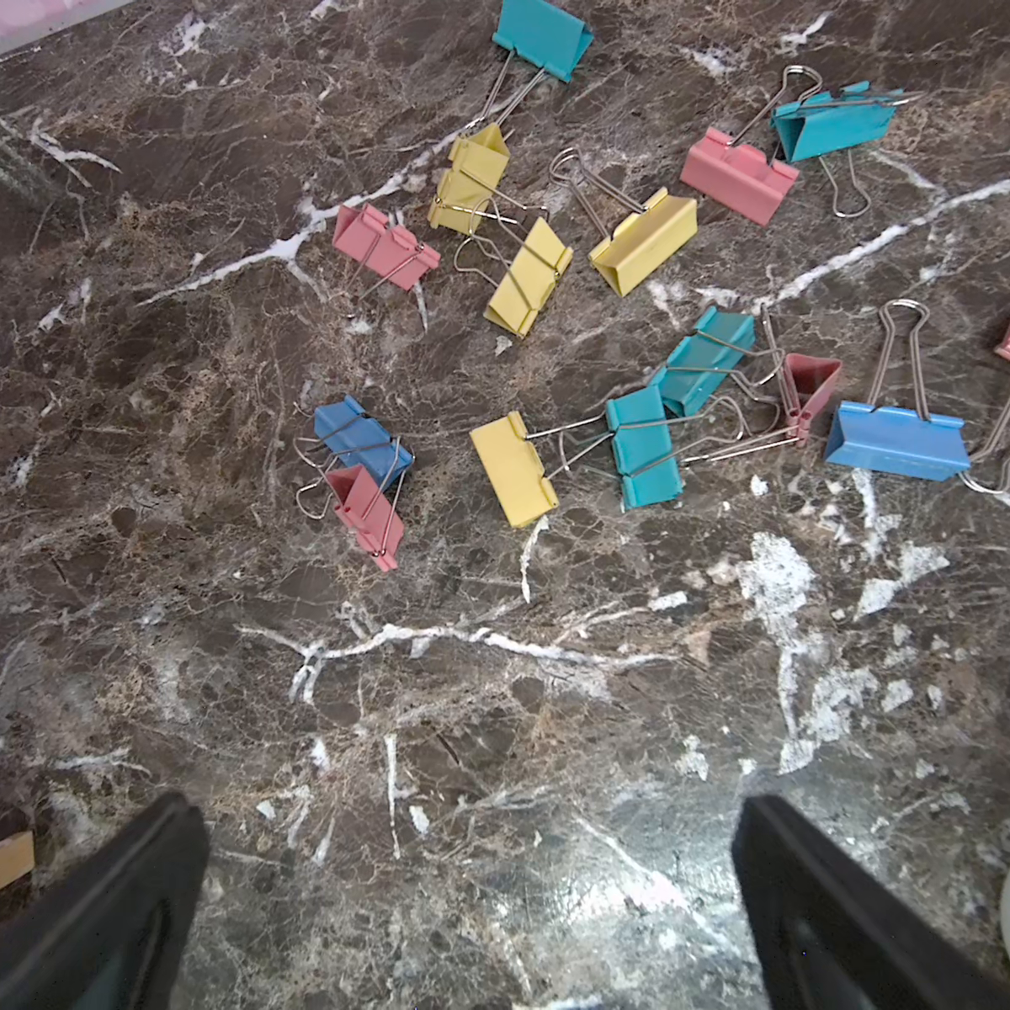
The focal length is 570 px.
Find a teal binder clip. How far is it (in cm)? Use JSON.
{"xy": [635, 415], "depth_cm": 27.6}
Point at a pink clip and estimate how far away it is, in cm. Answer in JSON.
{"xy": [730, 173], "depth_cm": 28.0}
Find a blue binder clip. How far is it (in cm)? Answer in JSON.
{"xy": [893, 439], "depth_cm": 25.2}
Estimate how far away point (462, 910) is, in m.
0.275
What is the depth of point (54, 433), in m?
0.348
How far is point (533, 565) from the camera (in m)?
0.290
